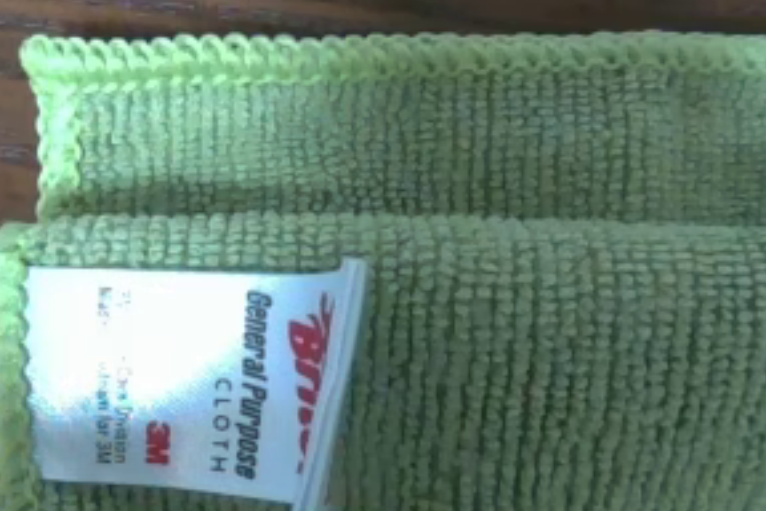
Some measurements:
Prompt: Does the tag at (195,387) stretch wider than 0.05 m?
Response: Nope.

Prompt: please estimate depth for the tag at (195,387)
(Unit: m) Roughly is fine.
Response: 0.09 m.

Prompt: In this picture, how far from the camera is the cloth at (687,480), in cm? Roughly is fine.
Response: 9 cm.

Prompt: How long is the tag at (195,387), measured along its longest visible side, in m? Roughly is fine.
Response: 0.03 m.

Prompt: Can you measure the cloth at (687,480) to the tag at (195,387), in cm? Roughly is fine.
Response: 5 cm.

